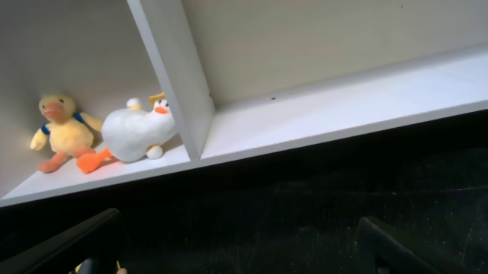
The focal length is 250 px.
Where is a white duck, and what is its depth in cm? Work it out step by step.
Position in the image: (137, 133)
Edge pixels: (119, 110), (129, 161)
Apparent size = sqrt((129 - 119)^2 + (161 - 110)^2) = 52 px
True size ≈ 7.4 cm
Depth = focal length * true size / apparent size = 250 * 7.4 / 52 = 35.6 cm
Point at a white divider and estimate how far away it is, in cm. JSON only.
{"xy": [179, 76], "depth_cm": 31.5}
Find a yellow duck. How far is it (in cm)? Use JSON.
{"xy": [58, 130], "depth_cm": 41.1}
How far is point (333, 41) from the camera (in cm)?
43.4
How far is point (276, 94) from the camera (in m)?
0.459
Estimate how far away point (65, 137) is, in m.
0.411
